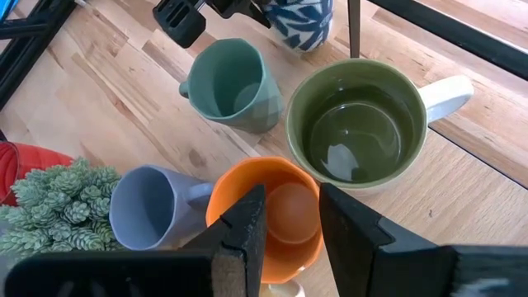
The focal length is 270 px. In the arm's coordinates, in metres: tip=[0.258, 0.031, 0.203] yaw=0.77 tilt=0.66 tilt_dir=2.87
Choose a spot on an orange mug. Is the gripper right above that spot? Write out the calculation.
Orange mug: pixel (294, 236)
Spot straight below the gripper: (348, 199)
Gap right in the picture: about -0.050 m
Gap up in the picture: about -0.037 m
Picture right, in the arm's axes = (cos(yaw), sin(yaw)) = (cos(0.77), sin(0.77)) = (0.718, 0.696)
Picture up, in the arm's axes = (-sin(yaw), cos(yaw)) = (-0.696, 0.718)
Move = gap right * picture right + gap up * picture up = -0.050 * (0.718, 0.696) + (-0.037) * (-0.696, 0.718) = (-0.010, -0.061) m
New position = tip + move = (0.258, 0.031) + (-0.010, -0.061) = (0.248, -0.030) m
Length of the move = sqrt((-0.010)^2 + (-0.061)^2) = 0.062 m
Lined up (within 0.02 m)? 0.062 >= 0.02, so no
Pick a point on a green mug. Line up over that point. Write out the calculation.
Green mug: pixel (229, 89)
Spot straight below the gripper: (348, 199)
Gap right in the picture: about -0.136 m
Gap up in the picture: about 0.140 m
Picture right, in the arm's axes = (cos(yaw), sin(yaw)) = (cos(0.77), sin(0.77)) = (0.718, 0.696)
Picture up, in the arm's axes = (-sin(yaw), cos(yaw)) = (-0.696, 0.718)
Move = gap right * picture right + gap up * picture up = -0.136 * (0.718, 0.696) + 0.140 * (-0.696, 0.718) = (-0.195, 0.006) m
New position = tip + move = (0.258, 0.031) + (-0.195, 0.006) = (0.063, 0.037) m
Length of the move = sqrt((-0.195)^2 + 0.006^2) = 0.195 m
Lined up already (within 0.02 m)? 0.195 >= 0.02, so no
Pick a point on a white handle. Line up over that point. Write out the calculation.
White handle: pixel (448, 93)
Spot straight below the gripper: (348, 199)
Gap right in the picture: about 0.080 m
Gap up in the picture: about 0.068 m
Picture right, in the arm's axes = (cos(yaw), sin(yaw)) = (cos(0.77), sin(0.77)) = (0.718, 0.696)
Picture up, in the arm's axes = (-sin(yaw), cos(yaw)) = (-0.696, 0.718)
Move = gap right * picture right + gap up * picture up = 0.080 * (0.718, 0.696) + 0.068 * (-0.696, 0.718) = (0.010, 0.105) m
New position = tip + move = (0.258, 0.031) + (0.010, 0.105) = (0.268, 0.136) m
Length of the move = sqrt(0.010^2 + 0.105^2) = 0.105 m
Lined up already (within 0.02 m)? 0.105 >= 0.02, so no
